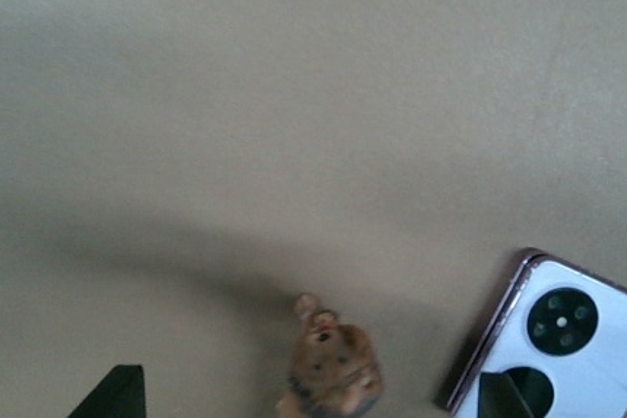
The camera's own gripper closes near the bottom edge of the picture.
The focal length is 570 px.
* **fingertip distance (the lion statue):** 30 millimetres
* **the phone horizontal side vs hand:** right
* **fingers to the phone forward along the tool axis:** 82 millimetres
